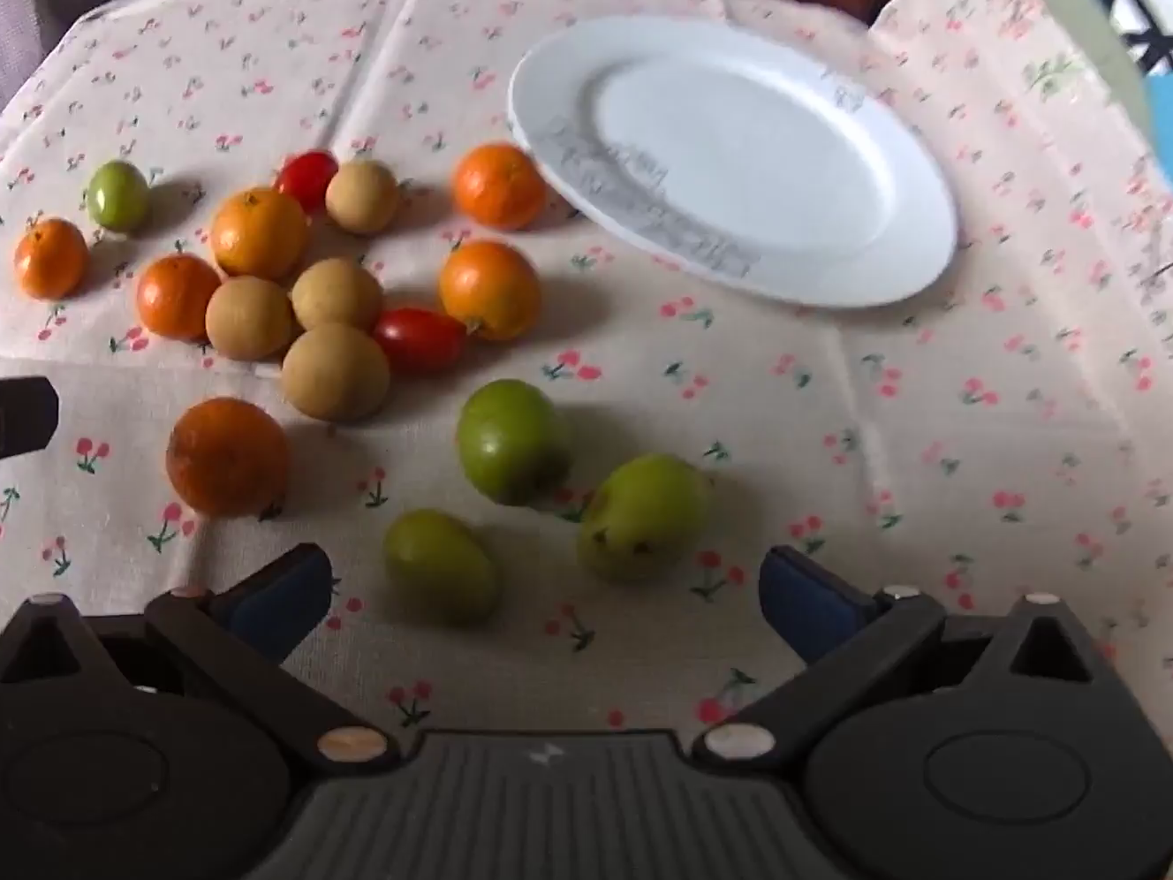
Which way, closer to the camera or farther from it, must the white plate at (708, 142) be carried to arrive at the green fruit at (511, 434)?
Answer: closer
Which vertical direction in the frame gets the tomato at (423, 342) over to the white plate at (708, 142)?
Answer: up
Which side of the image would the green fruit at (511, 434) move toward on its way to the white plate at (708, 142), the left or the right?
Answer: right
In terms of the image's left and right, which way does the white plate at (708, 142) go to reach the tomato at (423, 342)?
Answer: left
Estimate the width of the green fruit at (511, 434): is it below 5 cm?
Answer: yes
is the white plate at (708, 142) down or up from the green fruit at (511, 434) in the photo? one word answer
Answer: up
